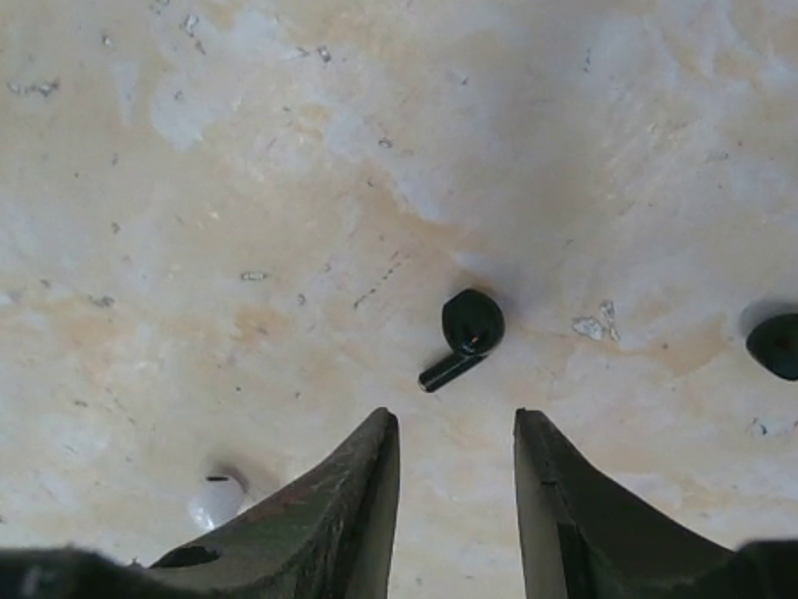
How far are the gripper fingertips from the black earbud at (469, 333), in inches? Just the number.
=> 1.1
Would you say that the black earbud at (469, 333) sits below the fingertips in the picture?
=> no
